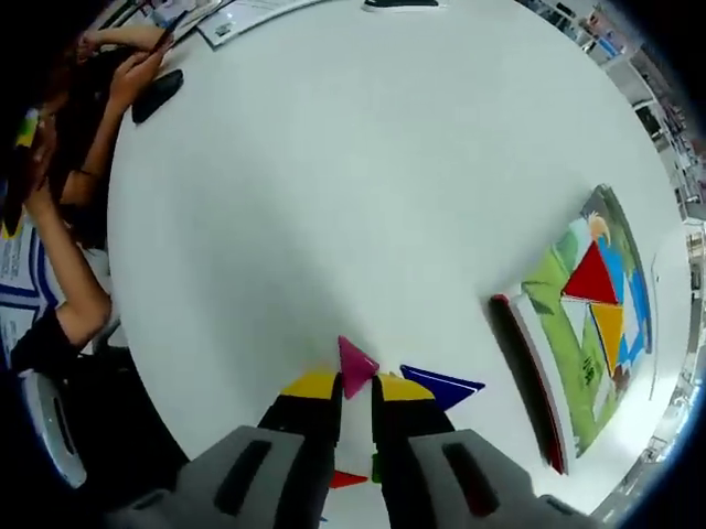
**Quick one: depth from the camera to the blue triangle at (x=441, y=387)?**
4.6 inches or so.

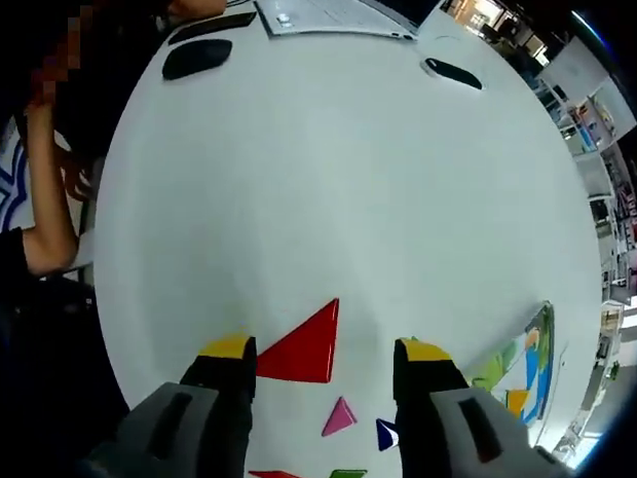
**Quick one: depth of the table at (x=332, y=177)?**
6.2 inches or so.

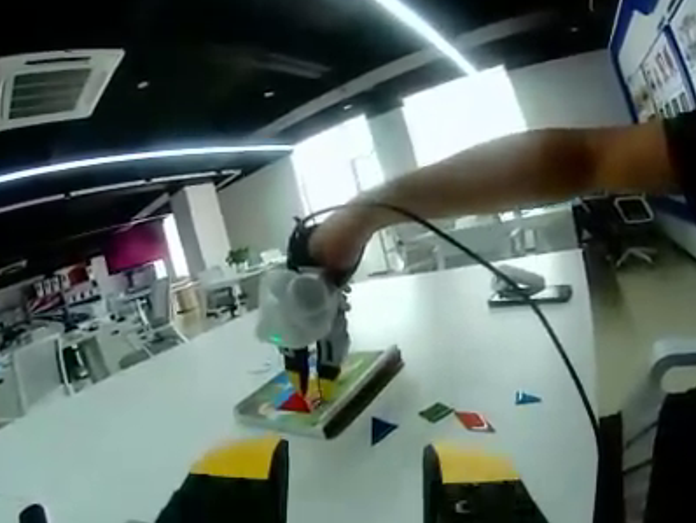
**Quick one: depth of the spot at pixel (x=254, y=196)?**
207.9 inches or so.

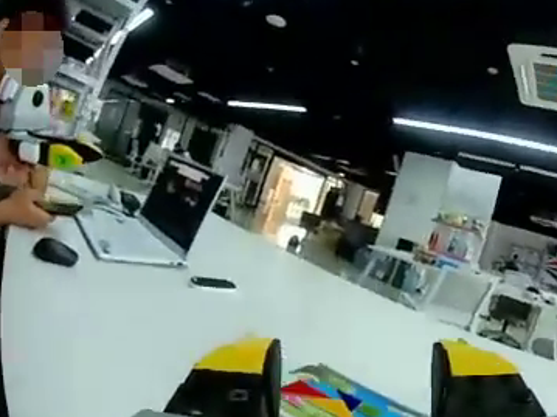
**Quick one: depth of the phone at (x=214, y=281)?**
31.2 inches or so.

